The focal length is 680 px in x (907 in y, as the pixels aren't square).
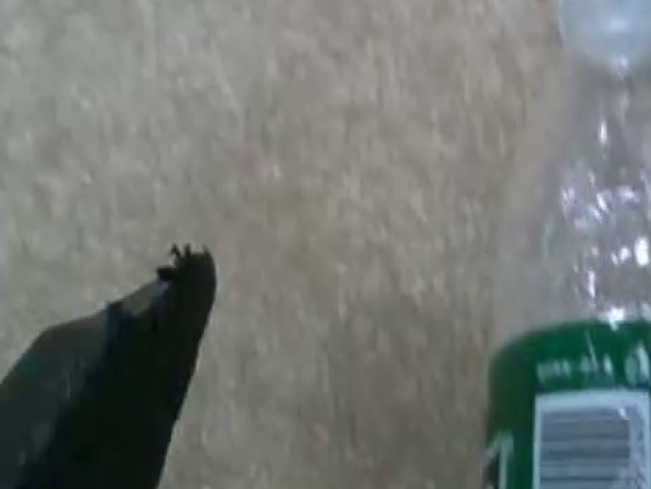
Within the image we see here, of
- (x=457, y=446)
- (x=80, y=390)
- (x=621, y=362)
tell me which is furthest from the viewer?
(x=457, y=446)

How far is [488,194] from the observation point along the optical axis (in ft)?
0.60

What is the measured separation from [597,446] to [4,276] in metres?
0.17

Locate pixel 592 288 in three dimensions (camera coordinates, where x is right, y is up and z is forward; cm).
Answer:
(5.4, -0.6, 12.8)

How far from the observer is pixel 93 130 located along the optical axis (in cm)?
22.1

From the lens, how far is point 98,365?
9.4cm

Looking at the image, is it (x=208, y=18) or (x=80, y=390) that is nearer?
(x=80, y=390)

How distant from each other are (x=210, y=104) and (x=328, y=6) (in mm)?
43

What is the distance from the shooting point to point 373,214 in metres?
0.19

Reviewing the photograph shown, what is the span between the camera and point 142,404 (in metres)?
0.10

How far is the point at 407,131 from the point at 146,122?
0.263 feet

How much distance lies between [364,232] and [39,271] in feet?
0.32

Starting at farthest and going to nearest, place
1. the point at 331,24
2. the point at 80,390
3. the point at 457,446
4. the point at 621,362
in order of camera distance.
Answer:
the point at 331,24
the point at 457,446
the point at 621,362
the point at 80,390

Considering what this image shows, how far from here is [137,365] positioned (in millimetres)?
101

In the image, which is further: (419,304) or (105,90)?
(105,90)

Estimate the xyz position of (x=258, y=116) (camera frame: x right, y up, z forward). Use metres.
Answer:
(-0.019, 0.029, 0.209)

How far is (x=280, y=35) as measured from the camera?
0.705 ft

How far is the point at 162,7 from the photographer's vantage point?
22.7 cm

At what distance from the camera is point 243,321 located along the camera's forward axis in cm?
19.3

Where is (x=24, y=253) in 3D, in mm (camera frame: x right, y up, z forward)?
(-87, -2, 214)

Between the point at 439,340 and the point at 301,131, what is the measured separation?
0.06 metres

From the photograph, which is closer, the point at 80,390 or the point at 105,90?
the point at 80,390

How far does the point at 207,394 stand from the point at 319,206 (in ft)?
0.16
